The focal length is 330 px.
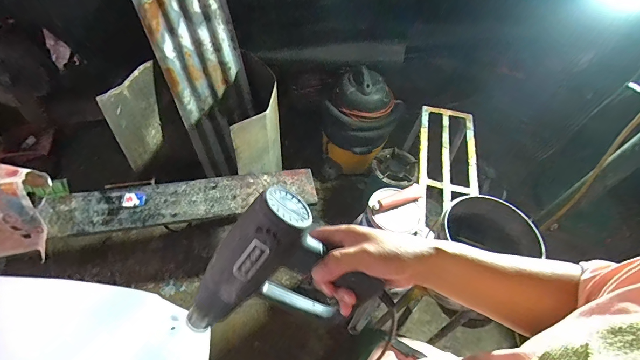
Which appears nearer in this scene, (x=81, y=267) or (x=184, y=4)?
(x=184, y=4)

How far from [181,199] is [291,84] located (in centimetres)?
70.8

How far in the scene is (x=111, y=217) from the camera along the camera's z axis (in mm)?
1184

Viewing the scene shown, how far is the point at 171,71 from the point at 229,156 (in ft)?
1.482

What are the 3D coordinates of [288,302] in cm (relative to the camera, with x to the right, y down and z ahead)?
(-3.8, 15.0, 39.9)

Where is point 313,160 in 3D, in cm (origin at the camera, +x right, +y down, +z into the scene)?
(-3.6, -10.3, 176.3)

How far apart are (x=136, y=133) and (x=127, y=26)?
0.639 metres

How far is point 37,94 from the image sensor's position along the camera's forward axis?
171.5cm

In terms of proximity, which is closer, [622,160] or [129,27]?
[622,160]

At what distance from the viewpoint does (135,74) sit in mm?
1333

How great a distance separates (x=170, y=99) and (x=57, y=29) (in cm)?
67.8

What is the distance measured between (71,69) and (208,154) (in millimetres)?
886

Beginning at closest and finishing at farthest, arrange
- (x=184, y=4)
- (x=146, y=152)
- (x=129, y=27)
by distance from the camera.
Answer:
(x=184, y=4), (x=146, y=152), (x=129, y=27)

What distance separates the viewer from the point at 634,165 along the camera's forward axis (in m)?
0.946

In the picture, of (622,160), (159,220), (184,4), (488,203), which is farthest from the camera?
(184,4)

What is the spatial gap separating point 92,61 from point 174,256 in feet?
3.611

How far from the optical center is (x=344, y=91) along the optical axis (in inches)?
59.53

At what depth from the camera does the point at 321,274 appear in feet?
1.156

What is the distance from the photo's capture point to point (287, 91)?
61.35 inches

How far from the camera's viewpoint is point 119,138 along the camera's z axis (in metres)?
1.347

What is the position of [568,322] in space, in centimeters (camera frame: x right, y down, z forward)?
(22.5, 12.9, 29.5)

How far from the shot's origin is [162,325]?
0.568m
